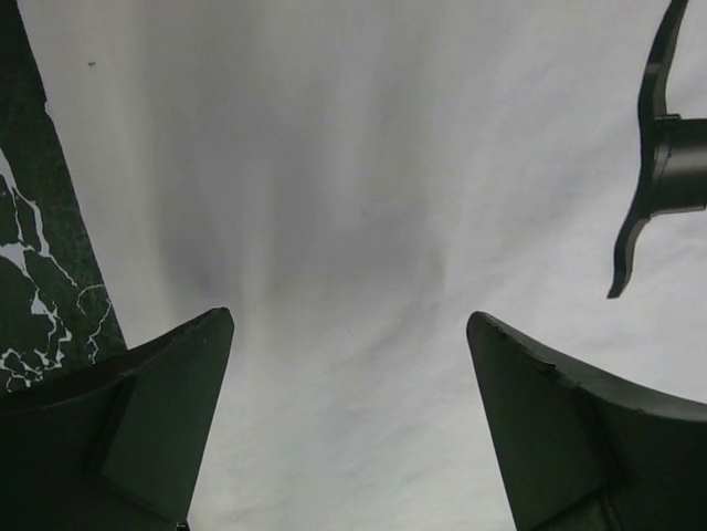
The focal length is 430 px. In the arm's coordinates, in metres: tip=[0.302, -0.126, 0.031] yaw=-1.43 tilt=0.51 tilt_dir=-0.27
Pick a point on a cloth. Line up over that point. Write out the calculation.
Cloth: at (359, 174)
Spot straight below the gripper: (338, 296)
Offset right in the image ~ 0.008 m
Offset up in the image ~ 0.047 m
Image right, in the arm's axes = (cos(yaw), sin(yaw)) = (cos(-1.43), sin(-1.43)) = (0.140, -0.990)
Image up, in the arm's axes = (-sin(yaw), cos(yaw)) = (0.990, 0.140)
Move = offset right * image right + offset up * image up = 0.008 * (0.140, -0.990) + 0.047 * (0.990, 0.140) = (0.048, -0.001) m
Target = tip + move = (0.302, -0.126) + (0.048, -0.001) = (0.350, -0.127) m
Distance to move = sqrt(0.048**2 + (-0.001)**2) = 0.048 m
Lined up to begin with (within 0.02 m)? 0.048 >= 0.02, so no
